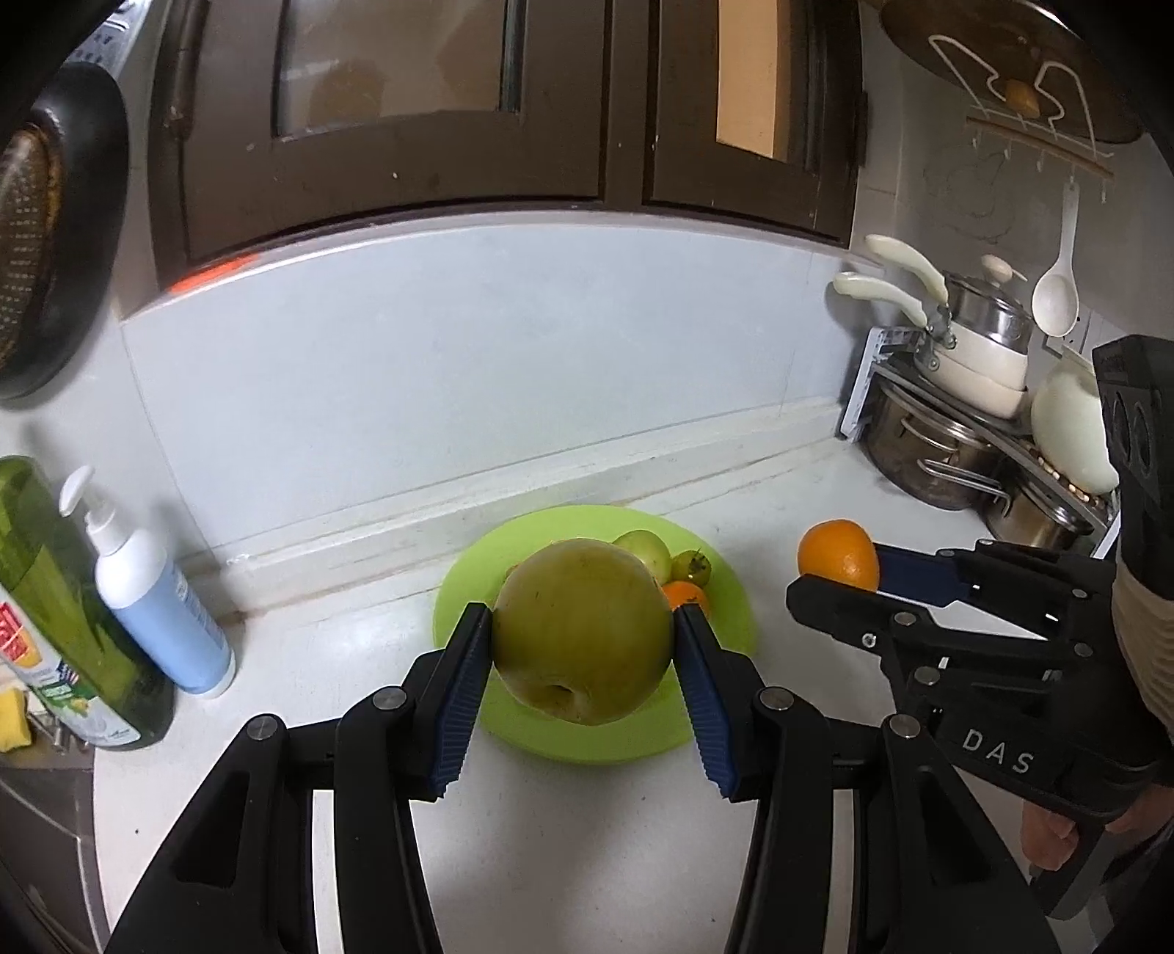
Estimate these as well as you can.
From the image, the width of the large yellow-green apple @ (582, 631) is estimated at 0.045 m.
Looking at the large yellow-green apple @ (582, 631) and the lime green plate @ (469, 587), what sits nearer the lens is the large yellow-green apple.
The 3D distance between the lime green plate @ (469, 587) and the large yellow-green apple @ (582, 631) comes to 0.229 m.
